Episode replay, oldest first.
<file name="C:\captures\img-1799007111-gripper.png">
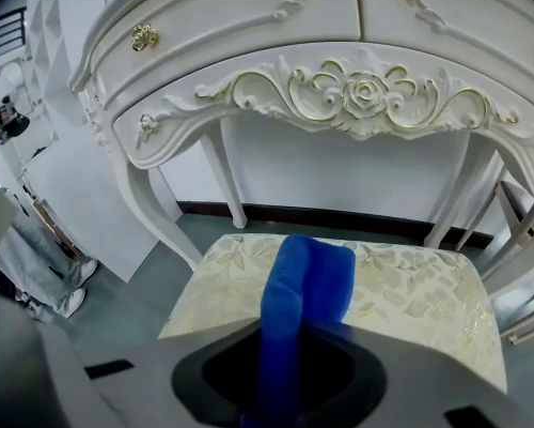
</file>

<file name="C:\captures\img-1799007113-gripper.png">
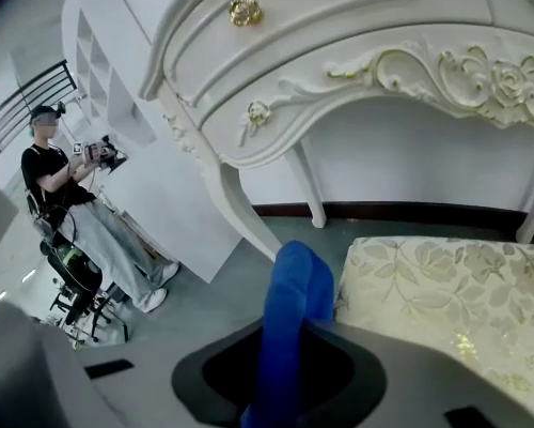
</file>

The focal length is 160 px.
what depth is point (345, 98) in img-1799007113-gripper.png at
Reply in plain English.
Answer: I'd estimate 5 inches.
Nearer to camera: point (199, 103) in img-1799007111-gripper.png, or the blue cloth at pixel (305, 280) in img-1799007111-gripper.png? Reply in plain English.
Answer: Looks like the blue cloth at pixel (305, 280) in img-1799007111-gripper.png.
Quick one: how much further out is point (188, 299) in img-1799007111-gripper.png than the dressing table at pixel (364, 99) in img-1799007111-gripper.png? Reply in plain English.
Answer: My estimate is 1 inch.
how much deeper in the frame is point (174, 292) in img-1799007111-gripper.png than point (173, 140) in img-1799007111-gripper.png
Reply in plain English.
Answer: Around 17 inches deeper.
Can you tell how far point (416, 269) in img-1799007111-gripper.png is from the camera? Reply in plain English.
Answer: Maybe 4 inches.
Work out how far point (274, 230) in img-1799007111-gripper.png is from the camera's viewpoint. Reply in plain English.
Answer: Its depth is about 32 inches.
